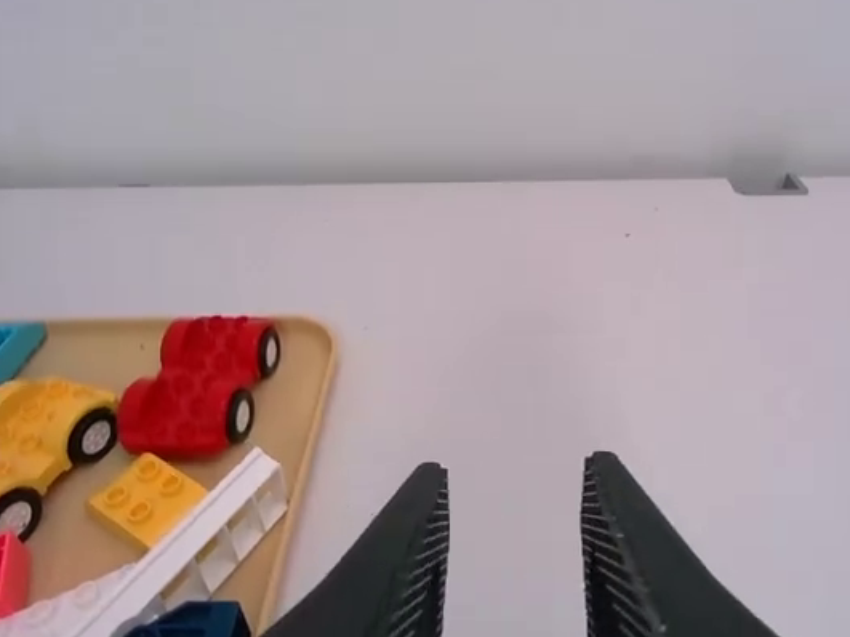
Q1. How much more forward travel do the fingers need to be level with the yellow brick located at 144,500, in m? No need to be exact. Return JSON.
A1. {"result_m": 0.14}

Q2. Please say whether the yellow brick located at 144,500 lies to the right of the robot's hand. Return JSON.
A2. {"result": false}

